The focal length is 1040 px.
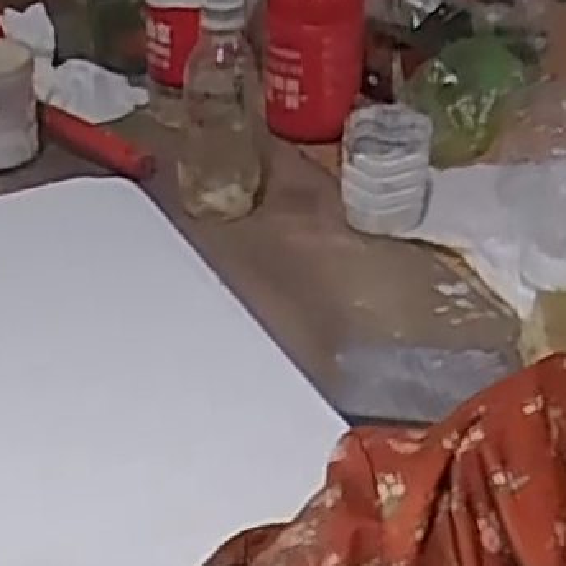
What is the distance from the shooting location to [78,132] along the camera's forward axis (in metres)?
0.858

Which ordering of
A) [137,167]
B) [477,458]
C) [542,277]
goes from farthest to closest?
1. [137,167]
2. [542,277]
3. [477,458]

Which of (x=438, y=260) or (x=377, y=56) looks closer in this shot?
(x=438, y=260)

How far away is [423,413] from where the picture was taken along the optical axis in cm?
59.8

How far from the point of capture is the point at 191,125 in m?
0.733

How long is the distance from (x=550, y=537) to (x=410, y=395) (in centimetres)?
29.8

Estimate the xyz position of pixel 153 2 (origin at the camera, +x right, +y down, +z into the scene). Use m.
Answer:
(-0.105, -0.229, 0.844)

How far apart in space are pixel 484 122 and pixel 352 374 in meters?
0.355

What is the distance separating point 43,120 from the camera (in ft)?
2.746

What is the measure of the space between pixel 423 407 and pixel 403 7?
0.490 m

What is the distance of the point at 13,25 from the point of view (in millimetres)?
1013

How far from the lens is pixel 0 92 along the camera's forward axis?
80.2 cm

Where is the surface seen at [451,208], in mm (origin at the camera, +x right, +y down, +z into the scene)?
(127, -57, 802)

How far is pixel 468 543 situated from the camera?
317 mm

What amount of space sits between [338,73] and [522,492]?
23.57 inches

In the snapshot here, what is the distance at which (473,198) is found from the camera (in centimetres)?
81.8

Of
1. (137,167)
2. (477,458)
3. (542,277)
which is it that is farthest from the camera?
(137,167)

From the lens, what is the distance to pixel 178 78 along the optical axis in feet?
2.880

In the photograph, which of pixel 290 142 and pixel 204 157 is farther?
pixel 290 142

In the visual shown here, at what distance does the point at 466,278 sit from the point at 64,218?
28.6cm

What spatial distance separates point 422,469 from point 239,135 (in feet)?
1.485

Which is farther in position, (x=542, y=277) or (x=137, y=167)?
(x=137, y=167)

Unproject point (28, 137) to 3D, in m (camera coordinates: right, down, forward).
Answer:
(-0.207, -0.119, 0.839)
